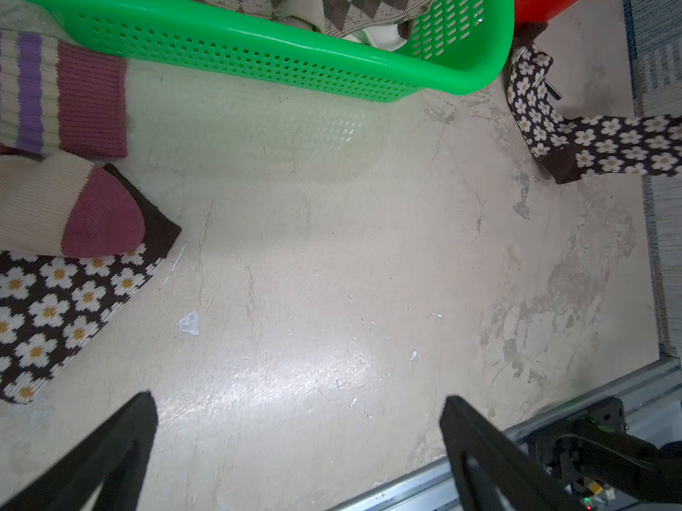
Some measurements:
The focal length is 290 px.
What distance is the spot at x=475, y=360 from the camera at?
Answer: 34.8 cm
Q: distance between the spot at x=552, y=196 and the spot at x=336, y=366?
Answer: 37.2 cm
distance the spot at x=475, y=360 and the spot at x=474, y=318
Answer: 4.4 cm
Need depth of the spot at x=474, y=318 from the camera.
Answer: 35.0 cm
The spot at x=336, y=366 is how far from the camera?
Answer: 26.8 cm
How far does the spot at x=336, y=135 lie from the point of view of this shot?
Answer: 27.5 cm
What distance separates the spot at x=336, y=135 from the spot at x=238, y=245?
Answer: 13.7 cm
